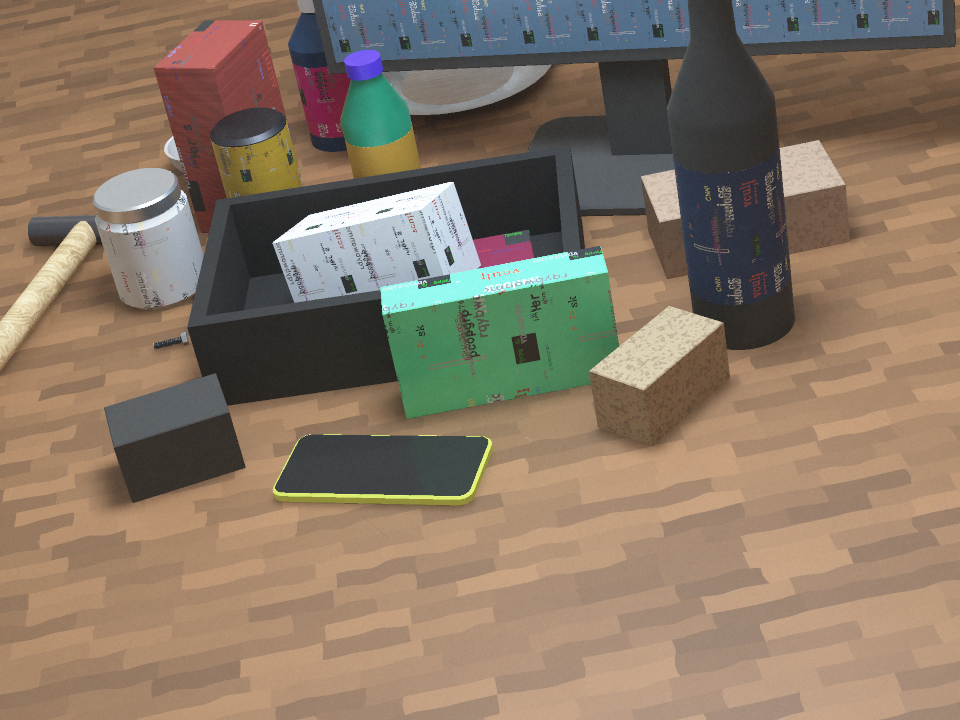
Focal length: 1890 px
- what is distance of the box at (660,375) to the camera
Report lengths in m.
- 1.31 metres
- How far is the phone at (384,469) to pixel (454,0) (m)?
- 0.47 metres
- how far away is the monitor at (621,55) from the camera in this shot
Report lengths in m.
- 1.61 metres
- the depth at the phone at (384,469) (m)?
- 1.34 metres
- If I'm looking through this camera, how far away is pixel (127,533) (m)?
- 1.35 metres
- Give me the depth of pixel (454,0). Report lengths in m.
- 1.62 metres
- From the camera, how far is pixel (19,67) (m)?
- 2.11 metres
